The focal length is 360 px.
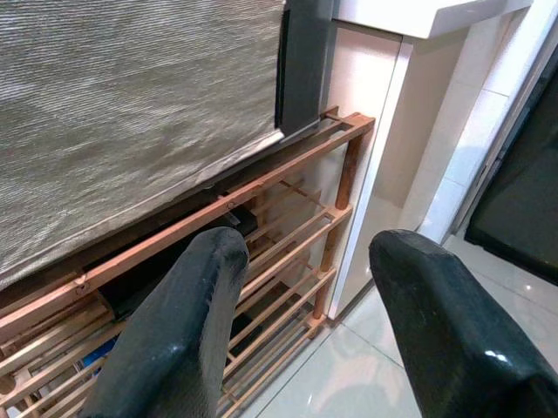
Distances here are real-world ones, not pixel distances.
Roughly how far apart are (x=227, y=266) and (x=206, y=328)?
0.02 m

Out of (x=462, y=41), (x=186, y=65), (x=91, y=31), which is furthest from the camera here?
(x=462, y=41)

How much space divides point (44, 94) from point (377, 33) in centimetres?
42.1

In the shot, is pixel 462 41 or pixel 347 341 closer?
pixel 462 41

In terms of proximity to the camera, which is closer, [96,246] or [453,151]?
[96,246]

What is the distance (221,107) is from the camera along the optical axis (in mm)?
331

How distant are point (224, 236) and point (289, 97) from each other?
345 mm

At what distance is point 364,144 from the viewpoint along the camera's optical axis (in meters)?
0.60

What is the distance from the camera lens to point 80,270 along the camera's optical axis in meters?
0.29

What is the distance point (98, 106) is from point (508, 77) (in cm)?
96.2

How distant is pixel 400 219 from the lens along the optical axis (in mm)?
916

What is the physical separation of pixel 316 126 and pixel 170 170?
0.24 meters

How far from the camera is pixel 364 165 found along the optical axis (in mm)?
626

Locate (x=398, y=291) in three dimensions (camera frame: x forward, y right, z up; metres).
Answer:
(0.086, 0.028, -0.020)

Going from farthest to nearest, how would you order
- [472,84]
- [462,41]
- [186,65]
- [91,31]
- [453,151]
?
[453,151], [472,84], [462,41], [186,65], [91,31]

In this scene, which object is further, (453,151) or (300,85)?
(453,151)

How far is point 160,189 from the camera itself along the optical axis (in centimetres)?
31.4

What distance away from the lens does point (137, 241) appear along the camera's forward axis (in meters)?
0.32

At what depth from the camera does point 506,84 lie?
87.8cm

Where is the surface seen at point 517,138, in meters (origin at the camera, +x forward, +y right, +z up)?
(1.036, 0.691, 0.208)

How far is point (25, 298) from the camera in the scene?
26.7cm

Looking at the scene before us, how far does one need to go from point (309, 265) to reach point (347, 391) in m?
0.31

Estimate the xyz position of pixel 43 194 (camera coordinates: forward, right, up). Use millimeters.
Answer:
(241, -162, 10)
